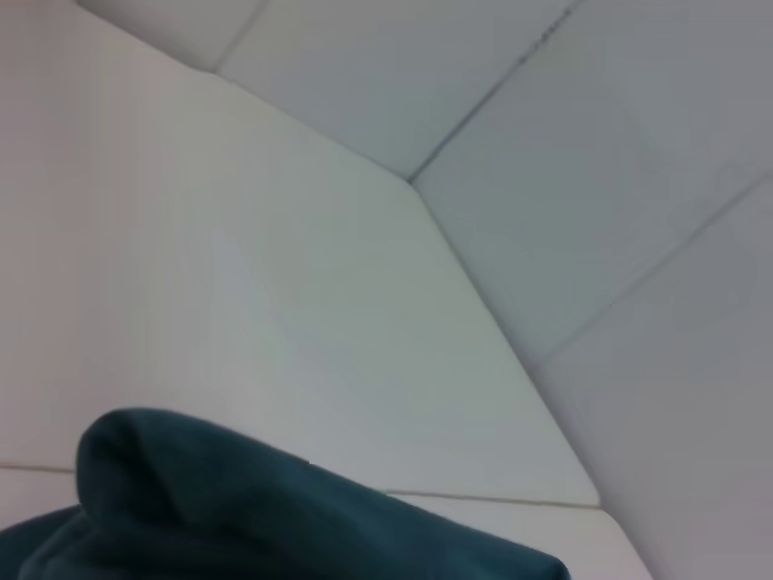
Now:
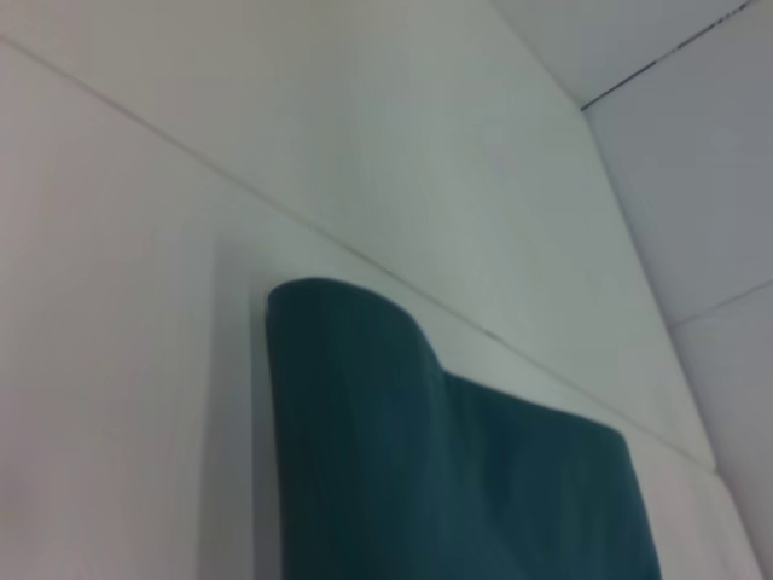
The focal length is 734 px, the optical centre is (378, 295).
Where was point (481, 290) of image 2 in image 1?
[296, 440]
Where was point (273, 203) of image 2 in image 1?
[18, 467]
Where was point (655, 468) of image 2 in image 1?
[526, 539]
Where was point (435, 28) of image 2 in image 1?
[219, 173]
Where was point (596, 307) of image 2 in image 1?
[441, 391]
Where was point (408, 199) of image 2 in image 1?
[197, 380]
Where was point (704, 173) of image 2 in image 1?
[526, 219]
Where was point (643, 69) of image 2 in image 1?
[450, 134]
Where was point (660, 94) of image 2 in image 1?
[471, 154]
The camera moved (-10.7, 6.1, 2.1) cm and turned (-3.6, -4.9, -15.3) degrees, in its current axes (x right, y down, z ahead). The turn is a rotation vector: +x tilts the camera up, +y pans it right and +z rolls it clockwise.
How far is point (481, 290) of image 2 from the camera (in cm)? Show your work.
Same point in image 1: (296, 440)
Lens distortion: small
Corrected for the turn = (296, 440) rotated by (3.6, 4.9, 15.3) degrees = (330, 374)
Shift in x = 330 - 481 = -151 px
Pixels from centre = 330 - 378 = -48 px
Depth = (focal length × move right - pixels from centre × move ahead) / shift = (734 × (-10.7) - (-48) × 2.1) / (-151) = (-7853.8 - (-100.8)) / (-151) = -7753 / (-151) = 51.3 cm
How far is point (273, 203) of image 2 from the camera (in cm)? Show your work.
Same point in image 1: (18, 467)
Lens distortion: small
Corrected for the turn = (18, 467) rotated by (3.6, 4.9, 15.3) degrees = (70, 326)
Shift in x = 70 - 273 = -203 px
Pixels from centre = 70 - 378 = -308 px
Depth = (focal length × move right - pixels from centre × move ahead) / shift = (734 × (-10.7) - (-308) × 2.1) / (-203) = (-7853.8 - (-646.8)) / (-203) = -7207 / (-203) = 35.5 cm
